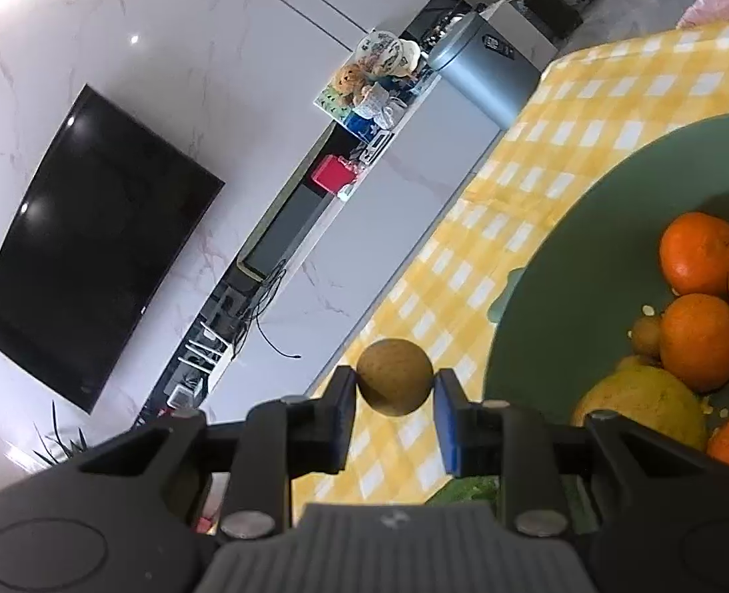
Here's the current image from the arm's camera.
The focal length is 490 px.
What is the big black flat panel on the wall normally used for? It is a television, normally used for watching shows and videos.
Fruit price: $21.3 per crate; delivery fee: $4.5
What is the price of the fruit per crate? $21.3 per crate
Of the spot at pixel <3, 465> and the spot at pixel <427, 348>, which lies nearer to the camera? the spot at pixel <427, 348>
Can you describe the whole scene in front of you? My gripper is holding a small round brownish object above a table with a yellow and white checked cloth. A green bowl of fruit sits on the right. In the tilted background there is a large black TV on a pale marbled wall, with a long low unit holding assorted items and cables.
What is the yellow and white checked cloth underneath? The green bowl of fruit.
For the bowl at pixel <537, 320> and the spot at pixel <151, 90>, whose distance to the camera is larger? the spot at pixel <151, 90>
